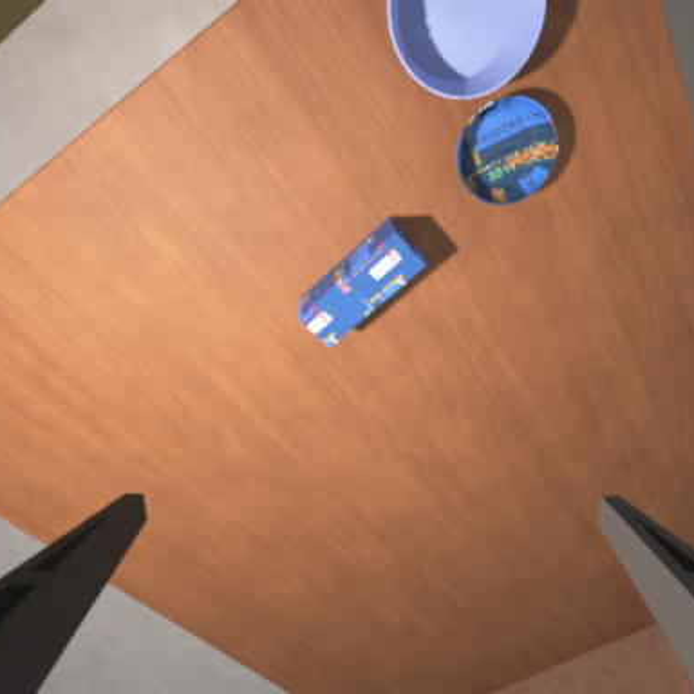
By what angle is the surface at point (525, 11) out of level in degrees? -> ~76 degrees.
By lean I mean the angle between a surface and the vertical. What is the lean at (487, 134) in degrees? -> ~90 degrees.
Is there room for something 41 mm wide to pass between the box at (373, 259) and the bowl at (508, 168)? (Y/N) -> Y.
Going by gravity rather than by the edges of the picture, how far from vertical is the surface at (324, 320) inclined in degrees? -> ~90 degrees.
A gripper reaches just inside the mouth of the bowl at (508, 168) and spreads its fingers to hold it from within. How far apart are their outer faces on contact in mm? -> ~80 mm.
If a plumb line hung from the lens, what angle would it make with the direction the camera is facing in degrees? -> ~29 degrees.
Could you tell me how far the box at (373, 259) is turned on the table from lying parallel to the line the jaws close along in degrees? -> ~42 degrees.
